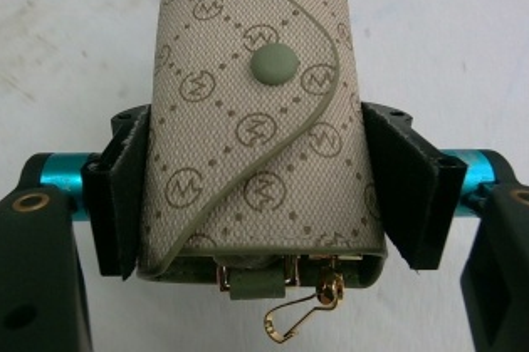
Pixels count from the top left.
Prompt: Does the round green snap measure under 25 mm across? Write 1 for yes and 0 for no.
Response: 1

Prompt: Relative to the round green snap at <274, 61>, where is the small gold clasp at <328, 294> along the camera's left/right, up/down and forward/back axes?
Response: Right: 12 mm, down: 55 mm and back: 3 mm

